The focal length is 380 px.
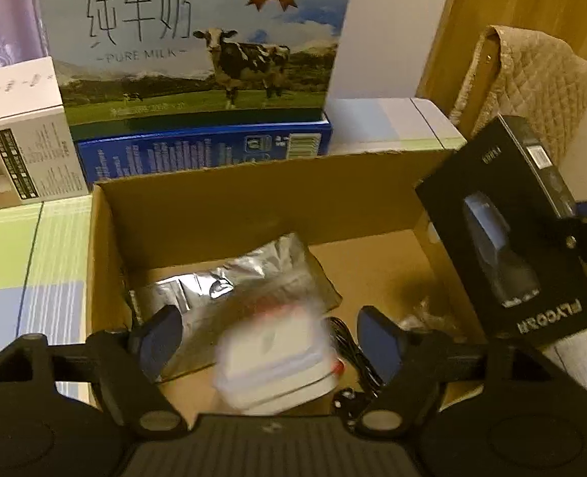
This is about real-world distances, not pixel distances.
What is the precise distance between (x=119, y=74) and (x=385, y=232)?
0.33 metres

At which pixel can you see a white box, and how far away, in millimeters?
(7,142), 310 millimeters

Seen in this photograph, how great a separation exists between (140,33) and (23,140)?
0.580 feet

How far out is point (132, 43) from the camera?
0.910 feet

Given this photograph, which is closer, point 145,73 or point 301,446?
point 301,446

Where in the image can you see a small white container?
[277,366]

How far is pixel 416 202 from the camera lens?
40.4 centimetres

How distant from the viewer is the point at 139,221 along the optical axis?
0.30 meters

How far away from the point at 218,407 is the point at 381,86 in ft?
2.41

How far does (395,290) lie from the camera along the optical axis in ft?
1.31

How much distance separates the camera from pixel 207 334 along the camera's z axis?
0.31 m

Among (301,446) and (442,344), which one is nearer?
(301,446)

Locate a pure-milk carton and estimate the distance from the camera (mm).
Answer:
[201,25], 283 mm

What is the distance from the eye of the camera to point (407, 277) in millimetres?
411

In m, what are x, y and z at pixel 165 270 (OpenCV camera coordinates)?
(-0.128, 0.033, 0.365)

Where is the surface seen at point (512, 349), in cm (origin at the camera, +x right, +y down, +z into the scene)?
(5.6, 2.9, 8.3)

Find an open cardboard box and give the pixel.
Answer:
[257, 183]

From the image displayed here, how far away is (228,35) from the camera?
29.8 centimetres

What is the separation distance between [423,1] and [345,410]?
2.198ft

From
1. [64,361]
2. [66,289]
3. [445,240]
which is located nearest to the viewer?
[64,361]

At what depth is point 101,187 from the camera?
262 millimetres

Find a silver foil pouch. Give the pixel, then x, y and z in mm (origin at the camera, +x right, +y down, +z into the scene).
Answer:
(231, 290), at (-51, 43, 312)

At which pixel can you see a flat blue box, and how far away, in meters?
[206,147], 0.391 meters
